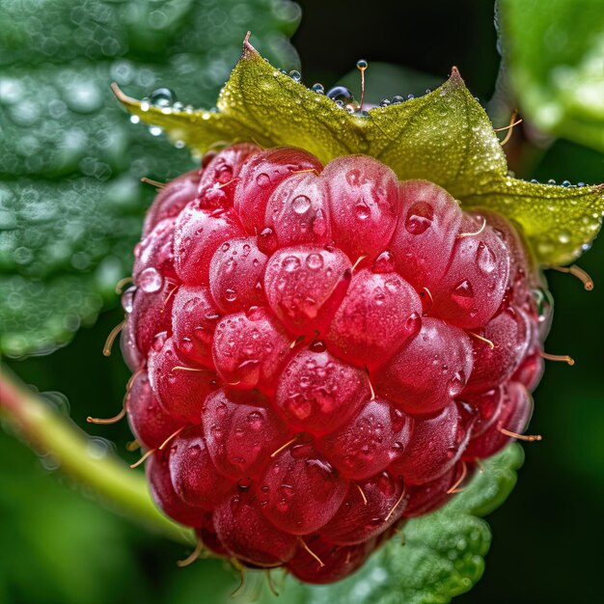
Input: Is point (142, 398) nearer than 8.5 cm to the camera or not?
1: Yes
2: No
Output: 1: Yes
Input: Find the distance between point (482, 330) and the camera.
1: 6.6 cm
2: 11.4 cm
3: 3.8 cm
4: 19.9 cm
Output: 1: 6.6 cm
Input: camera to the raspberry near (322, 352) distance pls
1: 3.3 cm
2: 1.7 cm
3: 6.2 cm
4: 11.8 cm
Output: 3: 6.2 cm
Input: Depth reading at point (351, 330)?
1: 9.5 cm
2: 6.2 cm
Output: 2: 6.2 cm
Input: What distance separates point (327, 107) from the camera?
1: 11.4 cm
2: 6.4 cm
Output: 2: 6.4 cm
